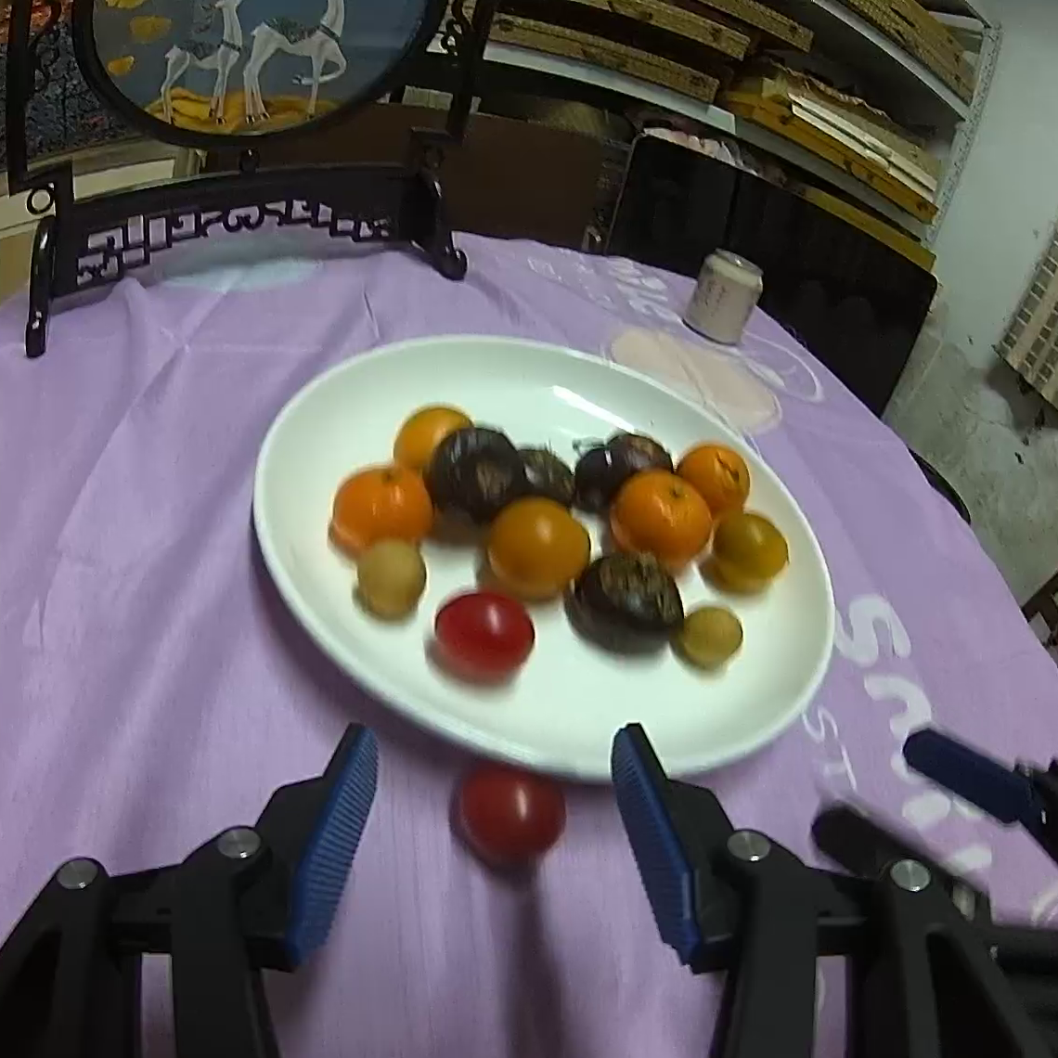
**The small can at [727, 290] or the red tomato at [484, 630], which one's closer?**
It's the red tomato.

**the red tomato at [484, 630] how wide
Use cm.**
About 3.1 centimetres across.

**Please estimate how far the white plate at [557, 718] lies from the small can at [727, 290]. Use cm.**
About 48.1 centimetres, straight-line.

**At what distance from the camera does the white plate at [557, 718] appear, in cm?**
The white plate at [557, 718] sits about 18.8 centimetres away.

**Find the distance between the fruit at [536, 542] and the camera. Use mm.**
I'd say 201 millimetres.

